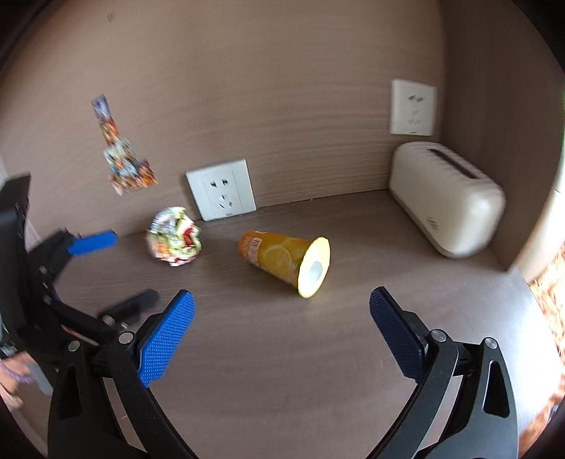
Prompt: Could you work out the distance between the spot at (345, 322) and the cream toaster-shaped box at (446, 197)?
Response: approximately 17.8 cm

Prompt: In three-dimensional space, how far apart are the spot at (450, 264) and the spot at (356, 267)?
Response: approximately 12.9 cm

Prompt: Next, the distance between the spot at (355, 379) and the spot at (178, 255).
Response: approximately 22.5 cm

Prompt: Measure the straight-line distance from the spot at (336, 280) to the spot at (148, 139).
Response: approximately 30.1 cm

Prompt: What's the depth of the cream toaster-shaped box at (446, 197) in this frame?
Response: approximately 19.2 cm

Prompt: Which has the lower depth value, the spot at (355, 379) or the spot at (345, 322)?
Response: the spot at (355, 379)

